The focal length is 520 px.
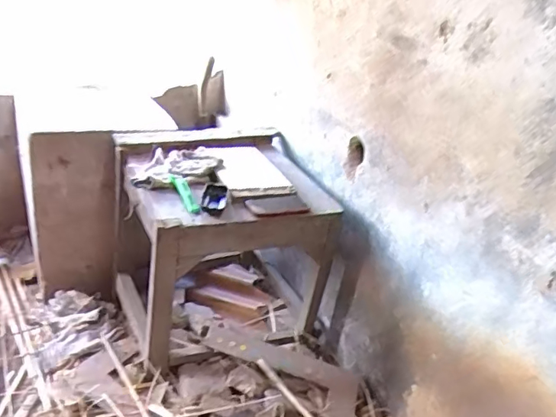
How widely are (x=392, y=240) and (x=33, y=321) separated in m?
0.892

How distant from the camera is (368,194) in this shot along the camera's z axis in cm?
115.0

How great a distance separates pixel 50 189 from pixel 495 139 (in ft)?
3.304

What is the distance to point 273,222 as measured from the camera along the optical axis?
40.84 inches

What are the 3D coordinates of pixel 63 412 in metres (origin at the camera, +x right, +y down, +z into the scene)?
(-0.441, 0.419, 1.064)

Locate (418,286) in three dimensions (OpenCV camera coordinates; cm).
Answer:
(28.7, 15.9, 105.2)

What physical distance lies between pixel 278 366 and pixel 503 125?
0.743 m

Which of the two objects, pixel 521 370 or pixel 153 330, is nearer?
pixel 521 370

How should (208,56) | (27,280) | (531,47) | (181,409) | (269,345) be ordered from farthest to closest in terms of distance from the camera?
1. (208,56)
2. (27,280)
3. (269,345)
4. (181,409)
5. (531,47)

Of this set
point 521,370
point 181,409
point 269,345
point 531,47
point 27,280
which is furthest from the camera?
point 27,280

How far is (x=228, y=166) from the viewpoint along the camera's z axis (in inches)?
48.58

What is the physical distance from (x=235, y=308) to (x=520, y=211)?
2.808 feet

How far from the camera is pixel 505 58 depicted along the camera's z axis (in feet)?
2.728

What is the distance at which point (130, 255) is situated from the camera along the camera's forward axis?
1372 millimetres

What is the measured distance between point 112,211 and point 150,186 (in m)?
0.207

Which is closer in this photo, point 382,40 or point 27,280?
point 382,40

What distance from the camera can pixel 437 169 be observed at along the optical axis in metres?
0.980

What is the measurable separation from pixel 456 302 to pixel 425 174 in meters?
0.250

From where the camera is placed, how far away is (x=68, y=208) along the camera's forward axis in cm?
128.6

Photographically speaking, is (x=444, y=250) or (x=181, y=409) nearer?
(x=444, y=250)

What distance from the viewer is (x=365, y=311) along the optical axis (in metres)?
1.239

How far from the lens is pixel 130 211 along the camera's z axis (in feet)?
3.978

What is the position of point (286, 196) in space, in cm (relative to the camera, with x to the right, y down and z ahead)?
(2.0, -2.6, 115.7)
